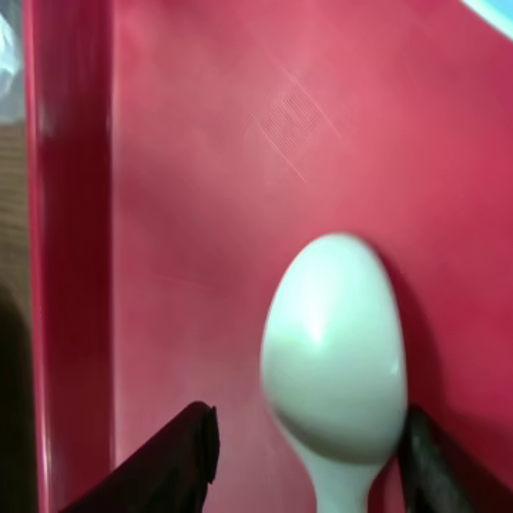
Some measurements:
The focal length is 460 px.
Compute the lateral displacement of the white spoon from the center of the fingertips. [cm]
Right by 0.5 centimeters.

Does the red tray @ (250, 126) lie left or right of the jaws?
Left.

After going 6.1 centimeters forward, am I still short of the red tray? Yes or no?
No.

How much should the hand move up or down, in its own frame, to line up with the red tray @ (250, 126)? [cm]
Up by 5.4 centimeters.

